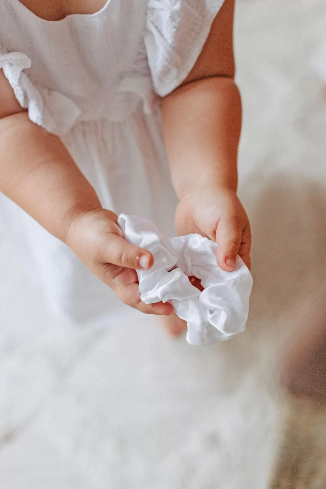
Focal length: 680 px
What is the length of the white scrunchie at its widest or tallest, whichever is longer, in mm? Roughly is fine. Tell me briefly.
Judging from the image, the white scrunchie is about 105 millimetres long.
